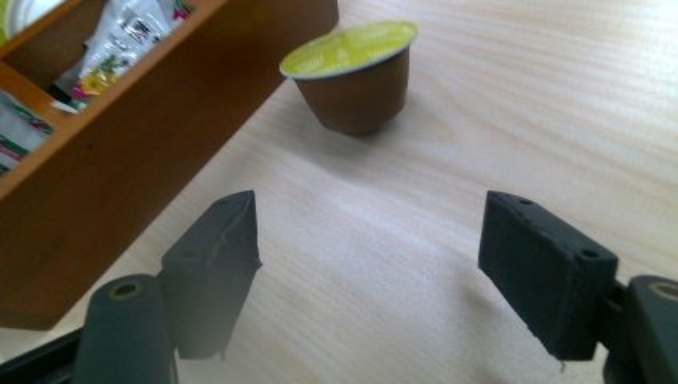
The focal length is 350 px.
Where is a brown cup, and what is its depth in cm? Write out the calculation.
Pixel: (354, 100)
Edge pixels: (311, 111), (407, 85)
Size in the image = √((407 - 311)² + (111 - 85)²) = 99 px
Actual size ≈ 3.8 cm
Depth = focal length · actual size / size in the image = 350 · 3.8 / 99 = 13.4 cm
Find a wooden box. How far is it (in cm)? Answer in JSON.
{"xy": [90, 188], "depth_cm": 11.6}
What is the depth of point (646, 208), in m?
0.12
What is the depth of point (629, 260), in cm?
11.5
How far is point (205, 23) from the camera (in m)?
0.12
